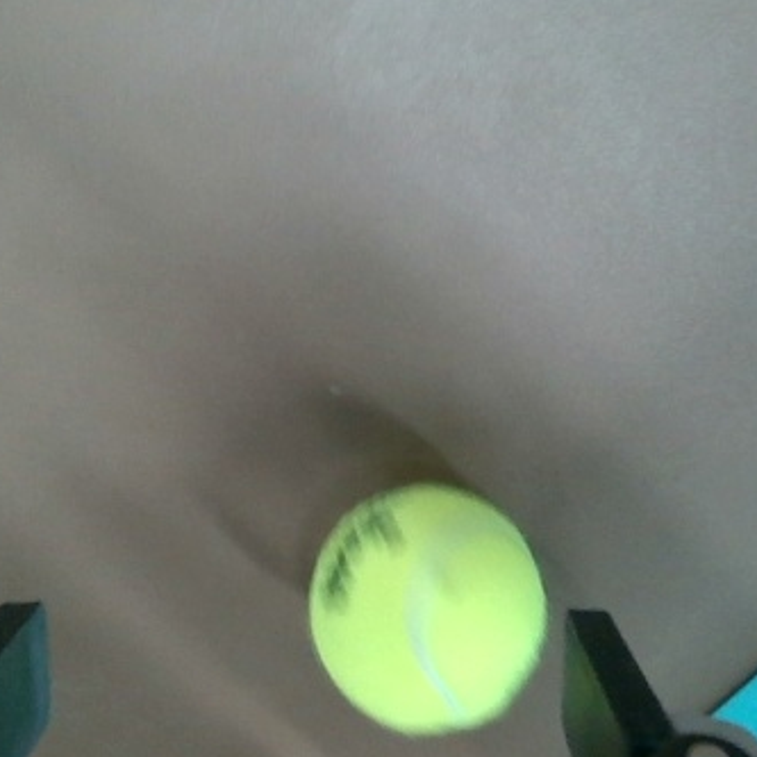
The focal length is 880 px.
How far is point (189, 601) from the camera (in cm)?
29.4
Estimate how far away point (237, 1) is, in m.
0.259
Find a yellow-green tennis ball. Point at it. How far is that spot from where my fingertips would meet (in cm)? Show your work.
Where the fingertips would meet: pixel (313, 630), depth ~ 16.4 cm
Yellow-green tennis ball: pixel (428, 608), depth ~ 22.6 cm
Forward = object depth - fingertip depth = 22.6 - 16.4 = 6.2 cm
Right of the fingertips ~ 2.5 cm
Down from the fingertips ~ 1.7 cm
Distance = sqrt(forward**2 + right**2 + down**2) = sqrt(6.2**2 + 2.5**2 + 1.7**2) = 6.9 cm
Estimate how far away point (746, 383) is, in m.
0.272
